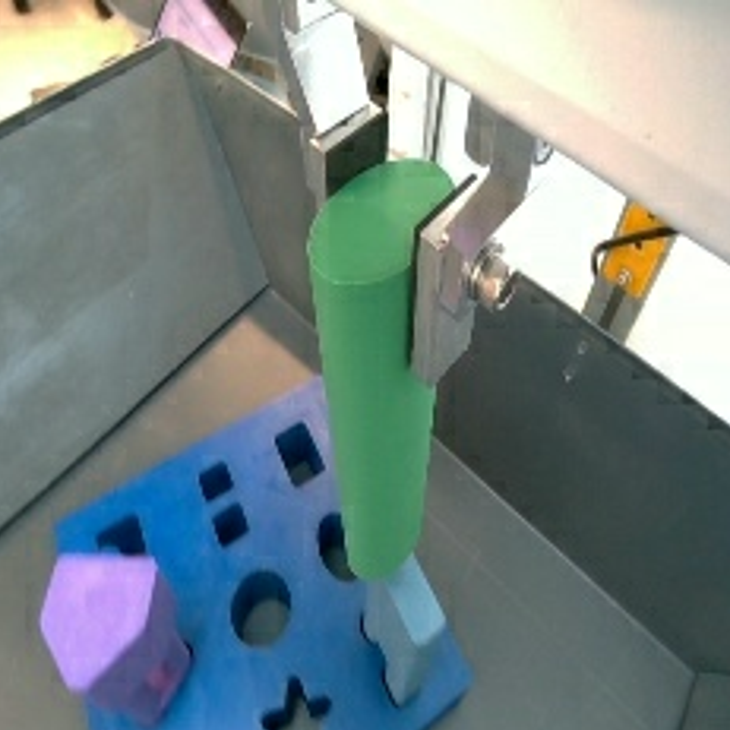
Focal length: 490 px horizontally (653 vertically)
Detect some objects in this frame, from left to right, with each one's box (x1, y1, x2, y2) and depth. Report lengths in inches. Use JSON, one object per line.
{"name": "purple hexagonal block", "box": [41, 553, 190, 727], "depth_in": 9.6}
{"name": "light blue block", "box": [363, 556, 446, 705], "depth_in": 10.0}

